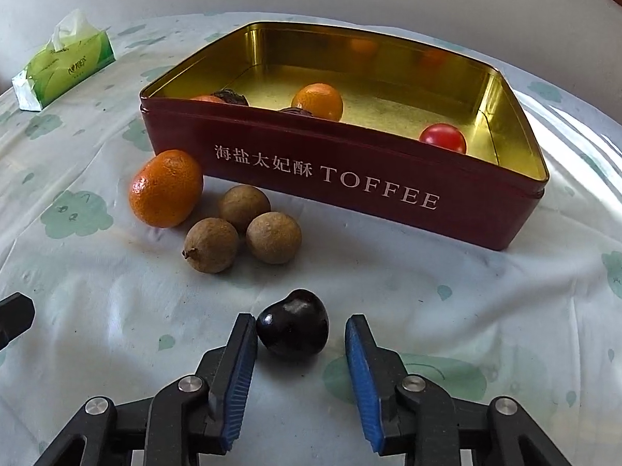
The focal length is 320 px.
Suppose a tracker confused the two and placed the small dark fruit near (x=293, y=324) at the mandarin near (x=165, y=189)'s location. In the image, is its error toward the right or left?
left
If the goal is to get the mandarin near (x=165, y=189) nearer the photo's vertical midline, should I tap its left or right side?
left
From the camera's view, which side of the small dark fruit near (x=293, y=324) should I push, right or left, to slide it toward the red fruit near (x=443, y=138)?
left
